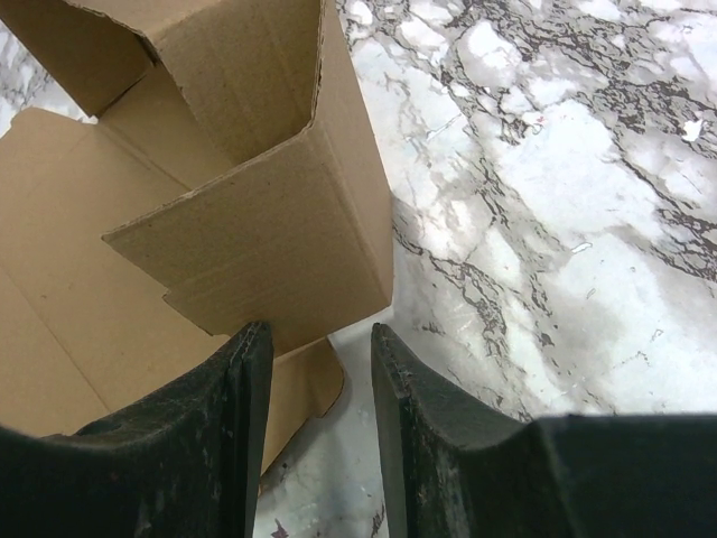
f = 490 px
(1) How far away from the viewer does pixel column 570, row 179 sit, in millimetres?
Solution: Close to 177 millimetres.
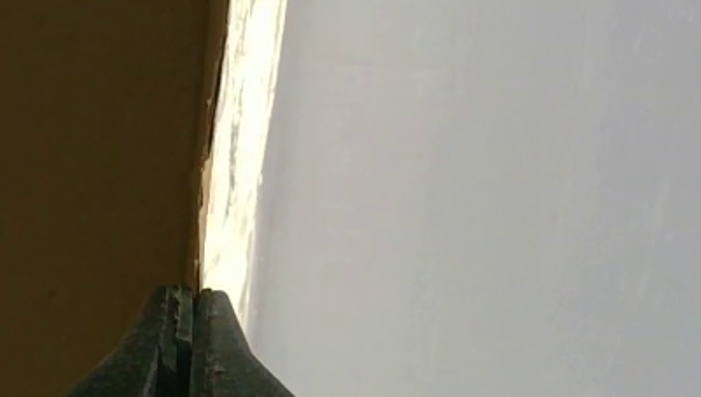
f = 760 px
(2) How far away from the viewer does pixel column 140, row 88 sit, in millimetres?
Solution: Close to 178 millimetres.
